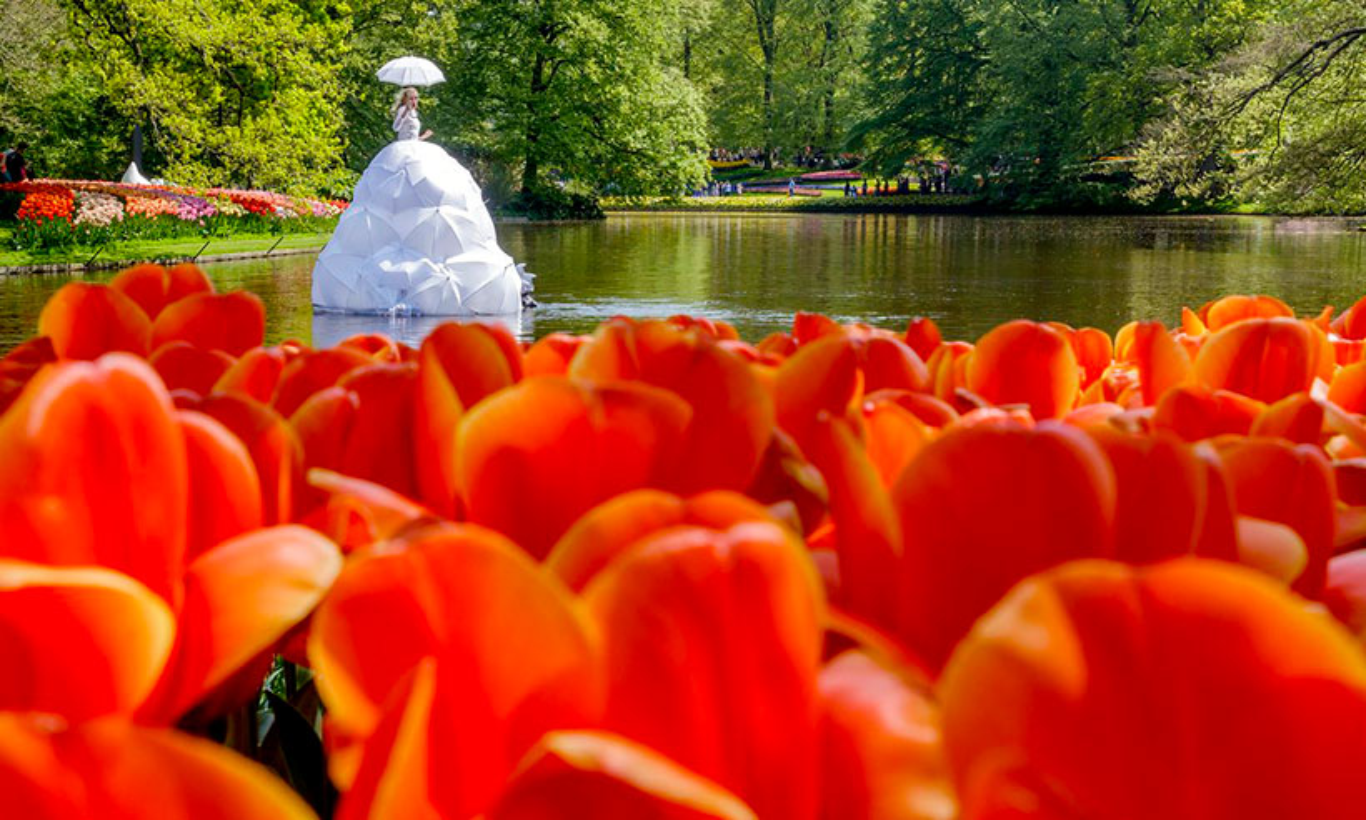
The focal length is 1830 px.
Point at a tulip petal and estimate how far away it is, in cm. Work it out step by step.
Position in the image: (472, 649)
Edges: (315, 615), (598, 699)
Size in the image = √((598 - 315)² + (699 - 615)²) = 295 px
Real size ≈ 6.0 cm
Depth = focal length · real size / size in the image = 1830 · 6.0 / 295 = 37.2 cm
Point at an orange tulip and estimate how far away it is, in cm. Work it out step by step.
Position in the image: (993, 522)
Edges: (897, 625), (1088, 437)
Size in the image = √((1088 - 897)² + (625 - 437)²) = 268 px
Real size ≈ 5.5 cm
Depth = focal length · real size / size in the image = 1830 · 5.5 / 268 = 37.6 cm
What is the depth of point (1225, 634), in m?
0.37
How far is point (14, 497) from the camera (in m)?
0.38
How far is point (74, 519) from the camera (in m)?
0.38
